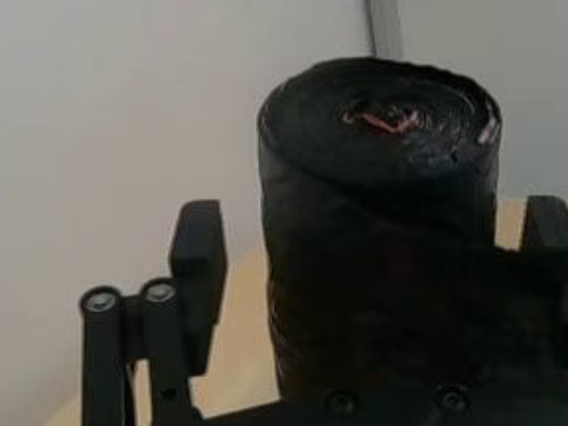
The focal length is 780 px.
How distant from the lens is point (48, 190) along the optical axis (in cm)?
49.2

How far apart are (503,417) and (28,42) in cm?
42.6

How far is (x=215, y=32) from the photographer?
2.044ft

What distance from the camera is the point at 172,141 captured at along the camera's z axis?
58.7 cm

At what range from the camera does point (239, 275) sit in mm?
532

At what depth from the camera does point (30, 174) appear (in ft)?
1.57

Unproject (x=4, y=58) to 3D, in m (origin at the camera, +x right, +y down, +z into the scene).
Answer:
(-0.159, -0.089, 0.458)

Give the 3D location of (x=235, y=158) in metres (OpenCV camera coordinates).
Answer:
(-0.039, -0.046, 0.655)

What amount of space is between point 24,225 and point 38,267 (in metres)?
0.03

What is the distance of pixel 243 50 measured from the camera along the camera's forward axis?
656mm

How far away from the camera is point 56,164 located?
0.49 metres

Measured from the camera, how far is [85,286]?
522mm

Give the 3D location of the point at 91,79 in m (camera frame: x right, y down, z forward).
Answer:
(-0.124, -0.087, 0.515)

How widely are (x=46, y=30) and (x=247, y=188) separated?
0.24 meters

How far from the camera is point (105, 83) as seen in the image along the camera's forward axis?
0.53m
